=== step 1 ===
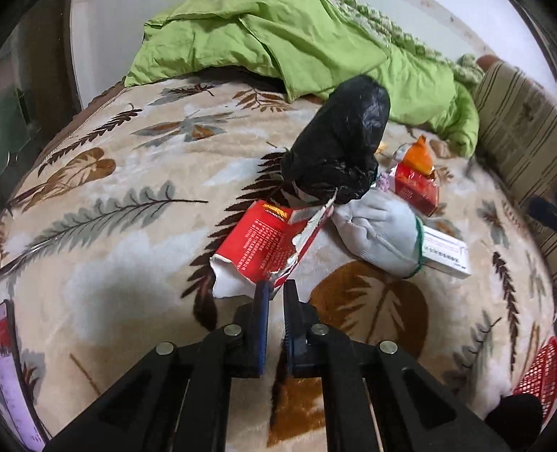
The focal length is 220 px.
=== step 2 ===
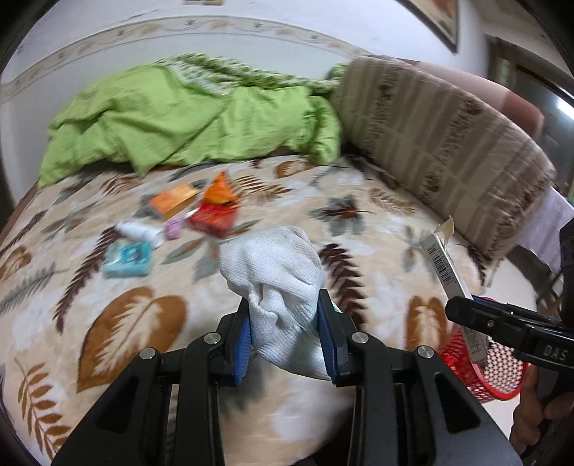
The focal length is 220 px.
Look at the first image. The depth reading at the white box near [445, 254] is 20 centimeters.
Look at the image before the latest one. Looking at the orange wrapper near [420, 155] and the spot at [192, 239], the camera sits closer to the spot at [192, 239].
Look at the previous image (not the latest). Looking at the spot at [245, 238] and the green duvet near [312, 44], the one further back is the green duvet near [312, 44].
